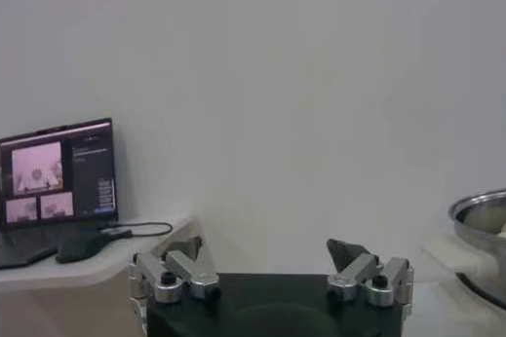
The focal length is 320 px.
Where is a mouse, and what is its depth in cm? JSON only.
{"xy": [81, 244], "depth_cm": 53.0}
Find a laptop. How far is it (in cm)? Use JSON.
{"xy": [58, 191], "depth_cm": 82.5}
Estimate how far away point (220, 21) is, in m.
0.75
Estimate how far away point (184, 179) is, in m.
0.79
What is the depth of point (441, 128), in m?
0.66
